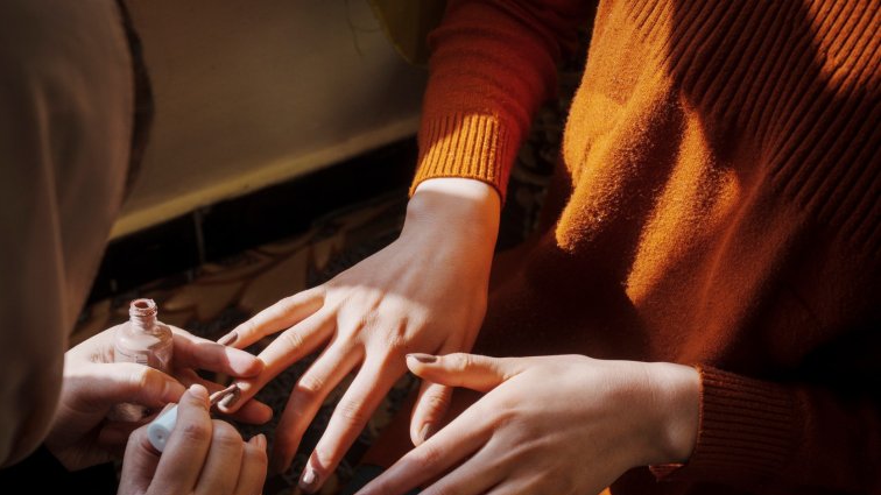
Prompt: Determine whether the nail polish bottle at column 141, row 348 is positioned farther from the camera than the point at column 198, row 90.
Response: No

Prompt: Work out how far the point at column 866, row 217 is from the camera's viewpoint. Use mm. Tell me briefly.
Response: Around 514 mm.

Prompt: Please determine whether the point at column 98, row 309 is closer to the camera than the point at column 448, row 492.
Response: No

Prompt: Tell me how far it is between the nail polish bottle at column 141, row 348 and the point at column 866, row 217. Use mm. Tell me briefly.
Response: The distance is about 323 mm.

Prompt: dist the point at column 198, row 90 to the point at column 98, row 309 (mm)? Tell me briefly.
Response: That's roughly 151 mm.

